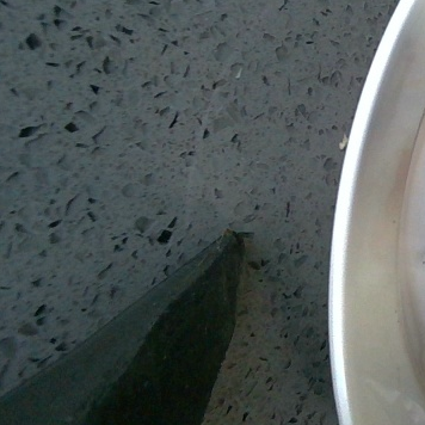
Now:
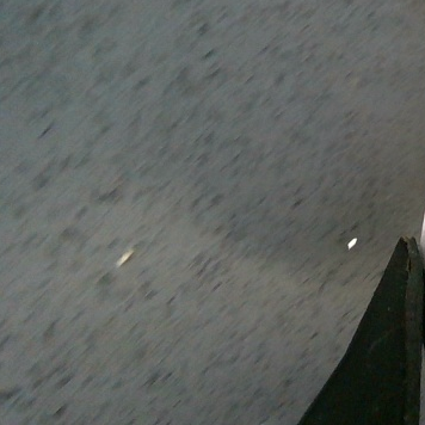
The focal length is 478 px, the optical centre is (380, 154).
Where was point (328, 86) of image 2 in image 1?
out of view
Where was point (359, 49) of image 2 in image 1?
out of view
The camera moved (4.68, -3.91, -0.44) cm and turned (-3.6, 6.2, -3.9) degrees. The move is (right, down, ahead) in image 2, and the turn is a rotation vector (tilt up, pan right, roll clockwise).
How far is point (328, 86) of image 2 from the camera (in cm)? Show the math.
Same point in image 1: out of view, so can't triangulate
Depth by eye ≈ 16.8 cm
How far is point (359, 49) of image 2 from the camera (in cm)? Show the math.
Same point in image 1: out of view, so can't triangulate
Depth by eye ≈ 17.9 cm
